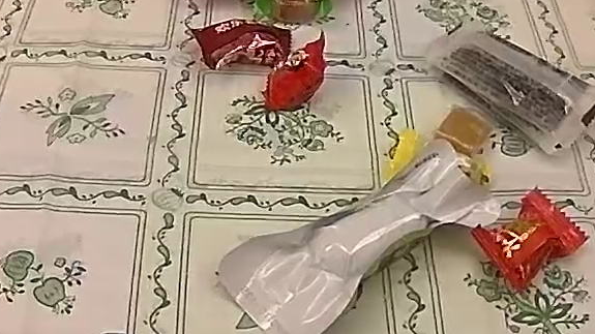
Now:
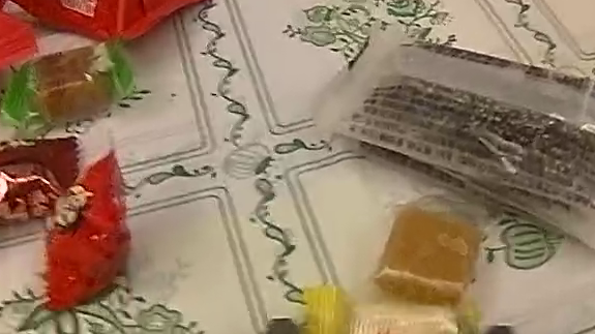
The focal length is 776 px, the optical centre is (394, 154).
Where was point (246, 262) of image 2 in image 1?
[371, 114]
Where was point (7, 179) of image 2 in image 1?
[258, 39]
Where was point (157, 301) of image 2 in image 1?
[322, 119]
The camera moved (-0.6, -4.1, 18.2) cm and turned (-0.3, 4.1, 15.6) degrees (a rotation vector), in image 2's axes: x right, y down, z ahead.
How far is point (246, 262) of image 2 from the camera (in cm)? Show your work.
Match in image 1: (371, 114)
Lens distortion: small
Corrected for the turn = (371, 114) rotated by (0.3, -4.1, -15.6) degrees = (305, 125)
Disparity in y = 125 - 262 = -137 px
Pixels from centre = 125 - 154 = -29 px
Depth = (focal length * move down - pixels from centre * move ahead) / disparity = (776 * (-4.1) - (-29) * 18.2) / (-137) = (-3181.6 - (-527.8)) / (-137) = -2653.8 / (-137) = 19.4 cm
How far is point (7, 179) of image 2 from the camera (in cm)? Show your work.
Match in image 1: (258, 39)
Lens distortion: too large to triangulate
Depth by eye: about 18.0 cm
